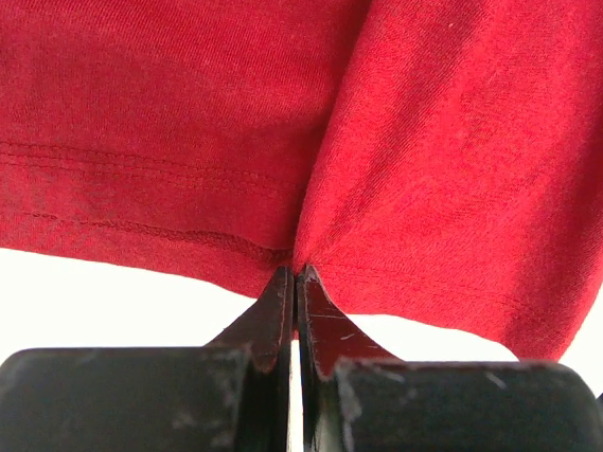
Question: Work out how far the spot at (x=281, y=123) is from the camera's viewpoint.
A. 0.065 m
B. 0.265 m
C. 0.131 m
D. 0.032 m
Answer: C

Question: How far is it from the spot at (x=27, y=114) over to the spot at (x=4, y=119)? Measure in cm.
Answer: 0.7 cm

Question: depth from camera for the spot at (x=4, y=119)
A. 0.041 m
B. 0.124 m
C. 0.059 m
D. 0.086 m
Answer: B

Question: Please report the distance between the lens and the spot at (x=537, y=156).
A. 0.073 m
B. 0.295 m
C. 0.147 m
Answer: C

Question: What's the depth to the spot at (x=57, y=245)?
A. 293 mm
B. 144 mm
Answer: B

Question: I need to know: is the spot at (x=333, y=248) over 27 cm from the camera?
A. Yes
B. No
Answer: B

